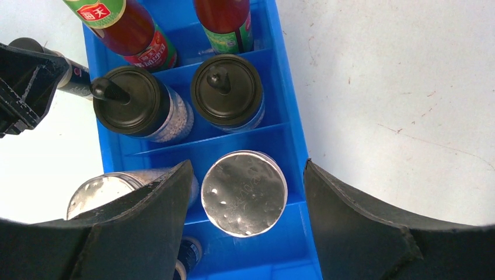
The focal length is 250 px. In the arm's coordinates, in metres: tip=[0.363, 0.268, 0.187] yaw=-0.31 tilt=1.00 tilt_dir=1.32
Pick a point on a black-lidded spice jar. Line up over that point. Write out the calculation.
Black-lidded spice jar: pixel (227, 97)
Going straight down, the gripper lands at: (249, 168)
Error right in the picture: about -0.021 m
Error up in the picture: about 0.058 m
Picture right, in the arm's axes = (cos(yaw), sin(yaw)) = (cos(-0.31), sin(-0.31)) = (0.952, -0.305)
Picture up, in the arm's axes = (-sin(yaw), cos(yaw)) = (0.305, 0.952)
Move = error right * picture right + error up * picture up = -0.021 * (0.952, -0.305) + 0.058 * (0.305, 0.952) = (-0.002, 0.062) m
Goal = tip + move = (0.363, 0.268) + (-0.002, 0.062) = (0.361, 0.330) m
Length of the move = sqrt((-0.002)^2 + 0.062^2) = 0.062 m
Lined up before the move (within 0.02 m)? 0.062 >= 0.02, so no
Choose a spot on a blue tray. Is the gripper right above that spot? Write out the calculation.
Blue tray: pixel (275, 255)
Going straight down, the gripper lands at: (249, 168)
Error right in the picture: about 0.021 m
Error up in the picture: about -0.108 m
Picture right, in the arm's axes = (cos(yaw), sin(yaw)) = (cos(-0.31), sin(-0.31)) = (0.952, -0.305)
Picture up, in the arm's axes = (-sin(yaw), cos(yaw)) = (0.305, 0.952)
Move = error right * picture right + error up * picture up = 0.021 * (0.952, -0.305) + (-0.108) * (0.305, 0.952) = (-0.013, -0.109) m
Goal = tip + move = (0.363, 0.268) + (-0.013, -0.109) = (0.350, 0.159) m
Length of the move = sqrt((-0.013)^2 + (-0.109)^2) = 0.110 m
Lined up (within 0.02 m)? 0.110 >= 0.02, so no
